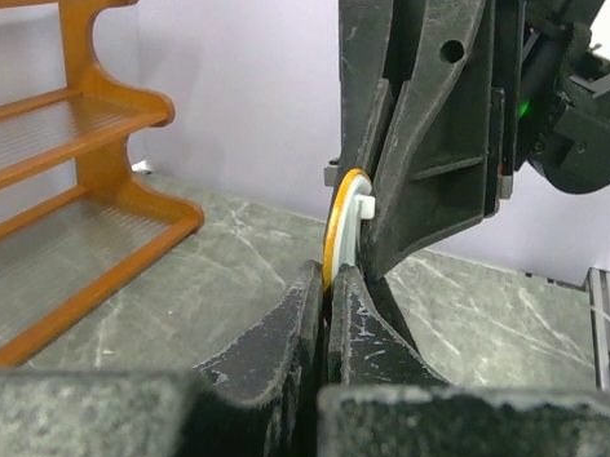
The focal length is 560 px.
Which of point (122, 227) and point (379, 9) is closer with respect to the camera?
point (379, 9)

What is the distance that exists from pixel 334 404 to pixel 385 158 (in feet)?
0.446

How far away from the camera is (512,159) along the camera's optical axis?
8.29 inches

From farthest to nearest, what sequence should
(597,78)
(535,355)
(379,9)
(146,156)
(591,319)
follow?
1. (146,156)
2. (591,319)
3. (535,355)
4. (597,78)
5. (379,9)

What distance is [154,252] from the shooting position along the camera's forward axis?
2.210 feet

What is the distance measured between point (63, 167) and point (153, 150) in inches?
7.41

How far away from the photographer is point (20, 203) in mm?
728

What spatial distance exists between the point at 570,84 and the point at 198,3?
640mm

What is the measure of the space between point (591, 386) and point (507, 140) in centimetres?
43.6

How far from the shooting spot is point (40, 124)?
626 mm

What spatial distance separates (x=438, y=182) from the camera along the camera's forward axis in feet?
0.635

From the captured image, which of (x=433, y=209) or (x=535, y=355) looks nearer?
(x=433, y=209)

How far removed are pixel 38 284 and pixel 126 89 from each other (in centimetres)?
24.5

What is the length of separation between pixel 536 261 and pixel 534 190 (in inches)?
4.25

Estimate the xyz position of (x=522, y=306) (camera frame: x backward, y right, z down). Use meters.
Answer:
(-0.651, 0.262, 0.094)

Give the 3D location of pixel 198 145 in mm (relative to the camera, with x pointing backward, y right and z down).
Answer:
(-897, -166, -133)

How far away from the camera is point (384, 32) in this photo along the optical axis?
0.186 m

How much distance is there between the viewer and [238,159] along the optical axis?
88.0cm

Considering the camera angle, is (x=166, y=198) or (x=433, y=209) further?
(x=166, y=198)

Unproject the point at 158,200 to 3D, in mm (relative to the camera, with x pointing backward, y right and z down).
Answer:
(-746, -189, -37)

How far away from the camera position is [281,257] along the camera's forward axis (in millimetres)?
708

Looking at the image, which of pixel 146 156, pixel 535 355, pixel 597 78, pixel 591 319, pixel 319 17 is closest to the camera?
pixel 597 78

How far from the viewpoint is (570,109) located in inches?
10.62
